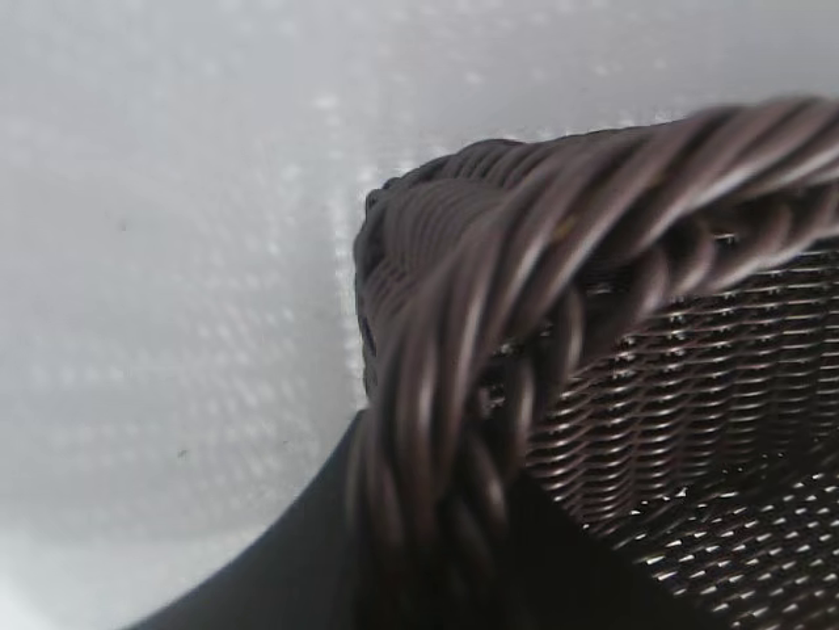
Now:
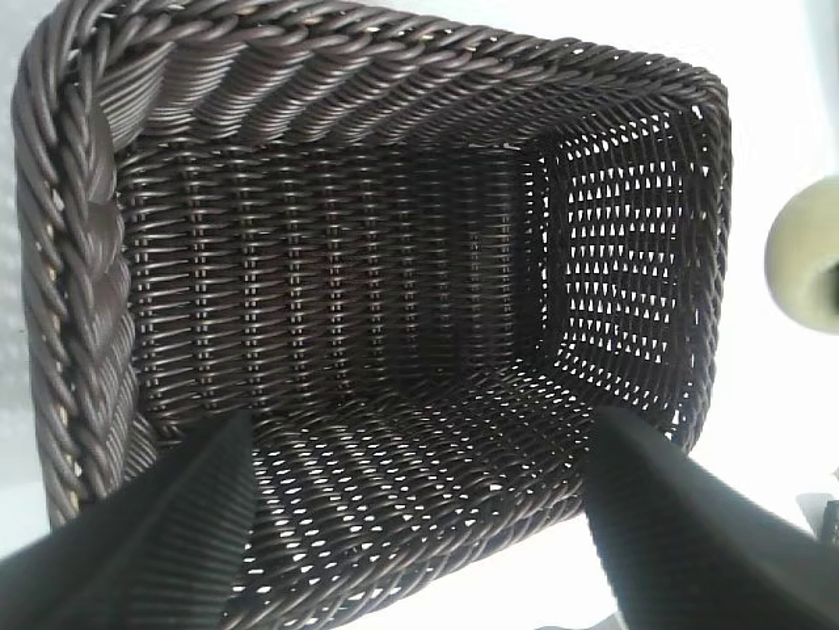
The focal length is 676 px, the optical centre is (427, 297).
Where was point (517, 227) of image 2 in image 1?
out of view
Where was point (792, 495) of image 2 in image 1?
out of view
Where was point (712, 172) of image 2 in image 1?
out of view
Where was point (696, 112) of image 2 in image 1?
out of view
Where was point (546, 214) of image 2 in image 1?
out of view
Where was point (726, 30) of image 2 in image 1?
out of view
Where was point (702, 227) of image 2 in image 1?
out of view
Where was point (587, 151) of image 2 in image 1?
out of view
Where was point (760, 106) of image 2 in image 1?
out of view
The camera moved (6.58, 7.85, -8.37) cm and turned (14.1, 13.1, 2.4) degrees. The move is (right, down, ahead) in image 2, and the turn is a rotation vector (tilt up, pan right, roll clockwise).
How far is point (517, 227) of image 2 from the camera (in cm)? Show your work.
Same point in image 1: out of view, so can't triangulate
Depth ≈ 36.2 cm
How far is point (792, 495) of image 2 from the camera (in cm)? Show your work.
Same point in image 1: out of view, so can't triangulate
Depth ≈ 64.8 cm
